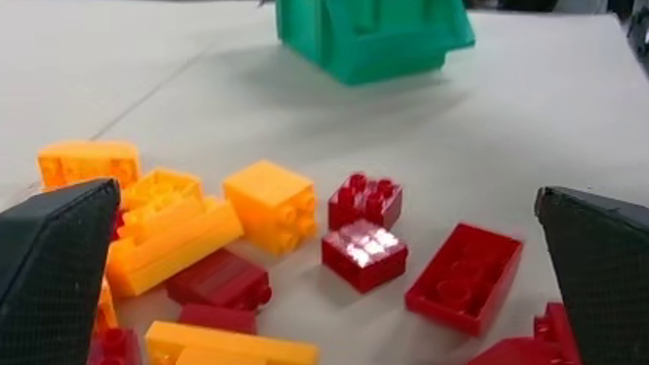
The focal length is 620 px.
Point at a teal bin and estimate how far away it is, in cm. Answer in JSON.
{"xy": [357, 38], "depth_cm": 50.5}
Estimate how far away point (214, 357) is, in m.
0.22
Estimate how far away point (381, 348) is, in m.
0.26
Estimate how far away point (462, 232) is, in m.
0.29
